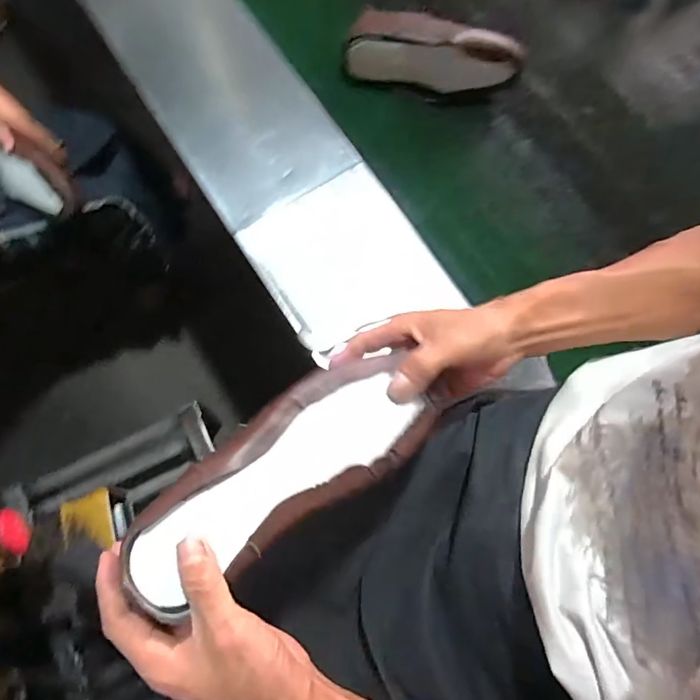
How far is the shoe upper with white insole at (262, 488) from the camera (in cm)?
35.8
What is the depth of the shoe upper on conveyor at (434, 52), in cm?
74.3
